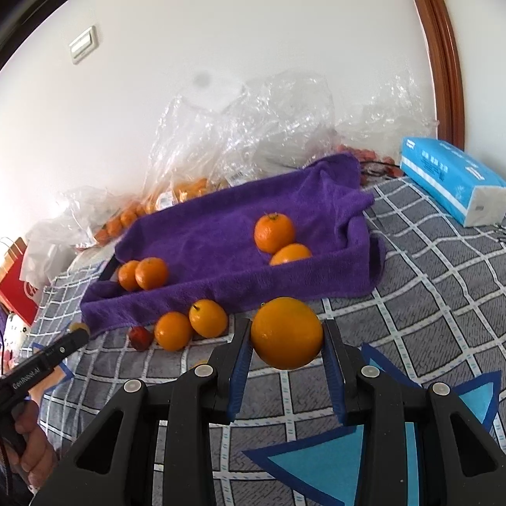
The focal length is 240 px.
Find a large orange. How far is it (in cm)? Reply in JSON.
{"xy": [285, 332], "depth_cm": 9.7}
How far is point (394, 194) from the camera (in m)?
0.287
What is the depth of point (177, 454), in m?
0.040
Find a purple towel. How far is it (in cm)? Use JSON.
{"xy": [203, 239], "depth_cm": 31.0}
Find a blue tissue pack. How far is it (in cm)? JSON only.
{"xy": [458, 181], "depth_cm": 20.1}
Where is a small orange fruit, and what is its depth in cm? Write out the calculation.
Pixel: (274, 231)
Edge pixels: (255, 242), (291, 221)
Size in the image = sqrt((291 - 255)^2 + (242 - 221)^2) = 42 px
Physical size: about 4.3 cm
Distance = focal length * physical size / size in the image = 240 * 4.3 / 42 = 24.6 cm
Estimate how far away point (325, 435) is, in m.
0.115
